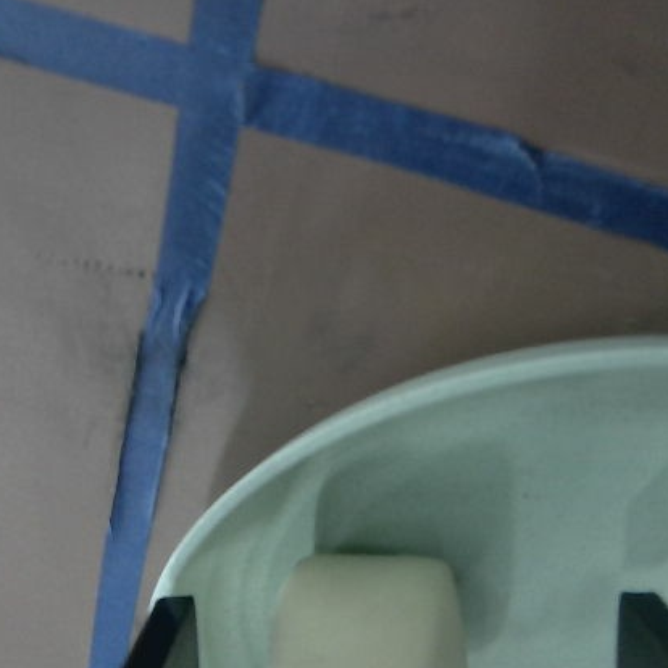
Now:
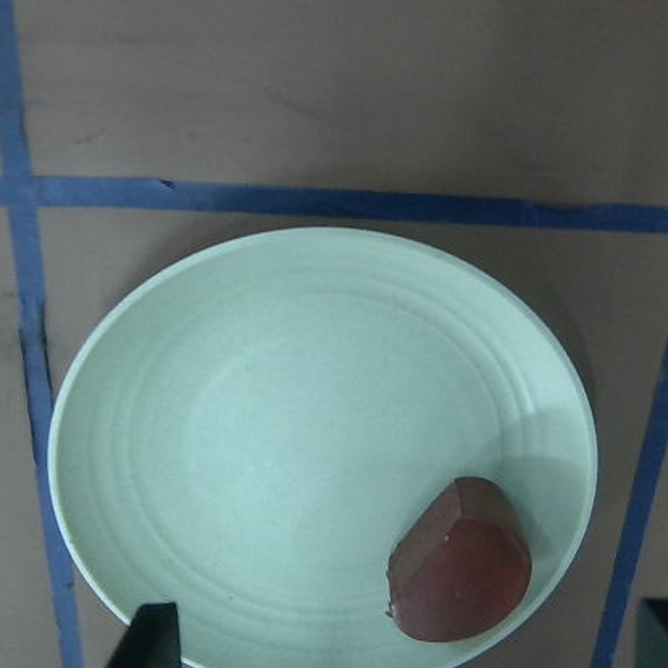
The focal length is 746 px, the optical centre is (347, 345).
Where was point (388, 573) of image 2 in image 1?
out of view
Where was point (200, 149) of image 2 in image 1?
[636, 100]
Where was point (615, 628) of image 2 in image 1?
out of view
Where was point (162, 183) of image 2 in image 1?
[521, 148]
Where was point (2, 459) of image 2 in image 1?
[57, 508]
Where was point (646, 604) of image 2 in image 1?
on the gripper
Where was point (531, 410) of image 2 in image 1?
out of view
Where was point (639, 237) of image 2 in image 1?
out of view
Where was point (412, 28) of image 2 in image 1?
out of view
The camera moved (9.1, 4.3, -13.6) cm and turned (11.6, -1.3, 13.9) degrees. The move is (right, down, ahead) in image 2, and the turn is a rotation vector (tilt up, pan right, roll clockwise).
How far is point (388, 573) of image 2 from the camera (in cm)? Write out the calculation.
Match in image 1: out of view, so can't triangulate
Estimated depth ≈ 31.3 cm
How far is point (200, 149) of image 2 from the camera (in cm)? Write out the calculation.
Match in image 1: (636, 100)
Lens distortion: small
With the camera's turn undone = (636, 100) rotated by (-11.6, 1.3, -13.9) degrees = (593, 196)
Parallax in x = 593 - 200 = 393 px
Pixels from centre = 593 - 347 = 246 px
Depth = (focal length * move right - pixels from centre * move ahead) / parallax = (746 * 9.1 - 246 * (-13.6)) / 393 = (6788.6 - (-3345.6)) / 393 = 10134.2 / 393 = 25.8 cm
